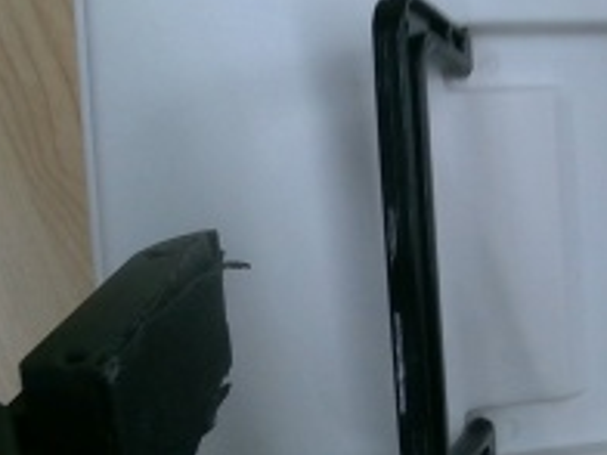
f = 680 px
<question>What's the depth of pixel (370, 159) in this frame, in centimetres?</question>
<answer>15.9 cm</answer>
<question>What's the z-distance of pixel (549, 44) from the camera, in centimetres?</question>
<answer>16.2 cm</answer>
<question>Can you tell if pixel (264, 23) is more than 10 cm away from the camera?</question>
<answer>Yes</answer>
<question>need distance pixel (549, 44) to pixel (475, 35)
Measure in centimetres.</question>
<answer>2.0 cm</answer>
<question>depth from camera for pixel (537, 23)
Measure in centimetres.</question>
<answer>16.0 cm</answer>
